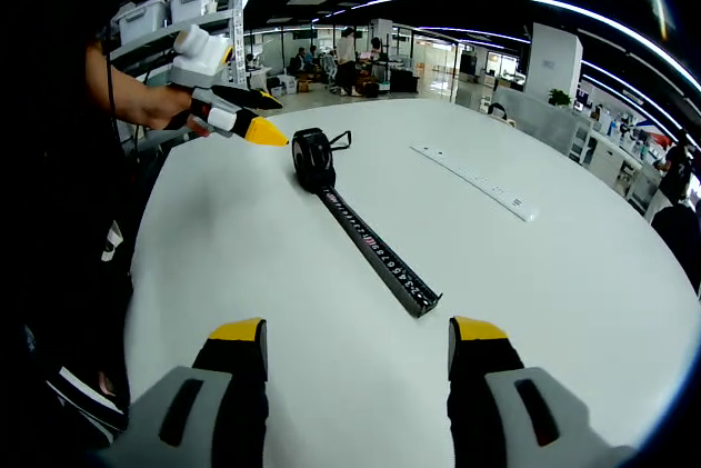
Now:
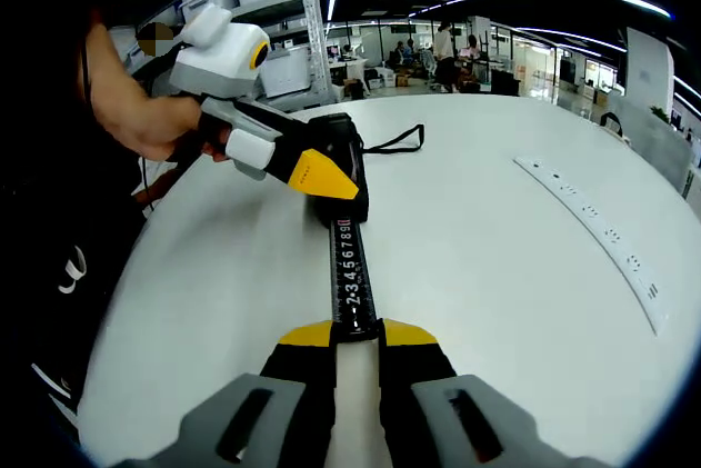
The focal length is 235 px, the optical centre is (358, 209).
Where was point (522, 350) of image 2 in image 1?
[433, 226]
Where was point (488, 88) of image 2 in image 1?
[387, 87]
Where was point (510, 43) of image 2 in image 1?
[411, 42]
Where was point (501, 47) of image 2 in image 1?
[401, 46]
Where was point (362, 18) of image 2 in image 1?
[267, 25]
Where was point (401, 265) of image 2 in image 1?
[361, 203]
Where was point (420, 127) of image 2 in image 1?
[348, 132]
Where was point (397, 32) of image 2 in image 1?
[299, 38]
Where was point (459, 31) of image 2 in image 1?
[360, 34]
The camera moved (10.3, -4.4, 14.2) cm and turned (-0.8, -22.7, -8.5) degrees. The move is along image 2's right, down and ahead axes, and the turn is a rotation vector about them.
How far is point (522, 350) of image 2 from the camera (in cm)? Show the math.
Same point in image 1: (433, 226)
Lens distortion: too large to triangulate
Depth ≈ 9.6 cm
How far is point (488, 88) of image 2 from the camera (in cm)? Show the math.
Same point in image 1: (387, 87)
Lens distortion: too large to triangulate
Depth ≈ 358.9 cm
